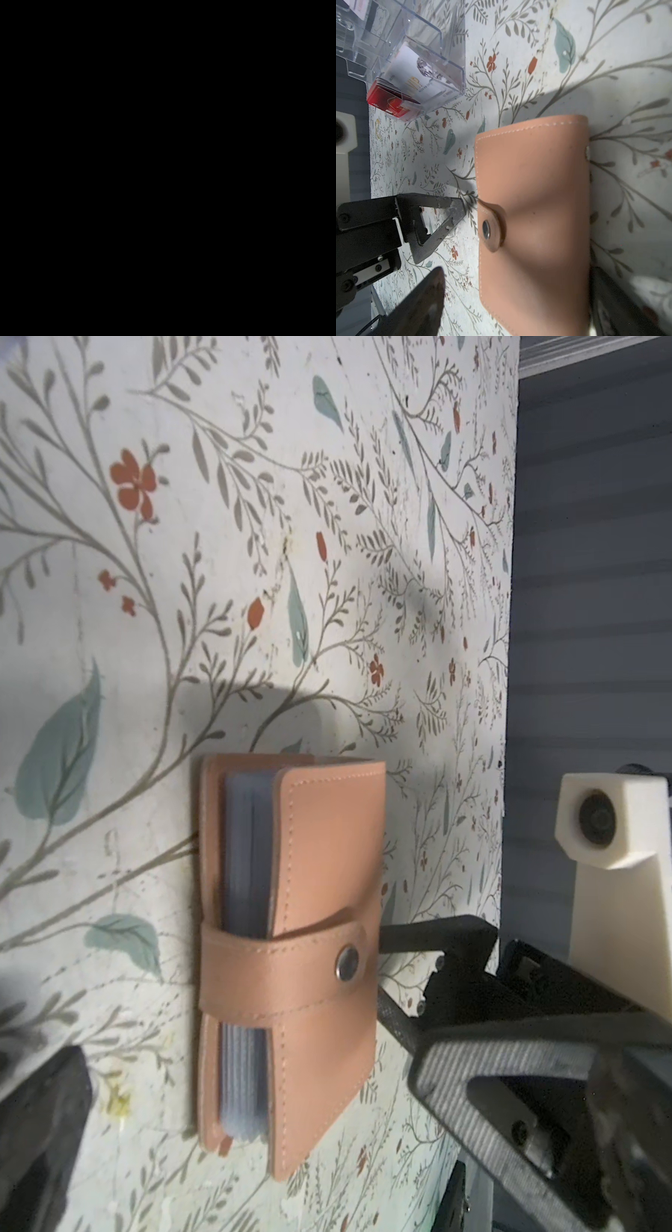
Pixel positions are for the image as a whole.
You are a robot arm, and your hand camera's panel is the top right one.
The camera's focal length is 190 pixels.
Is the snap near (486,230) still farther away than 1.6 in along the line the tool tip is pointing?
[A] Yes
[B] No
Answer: [B]
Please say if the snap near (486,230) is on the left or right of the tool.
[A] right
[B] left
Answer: [B]
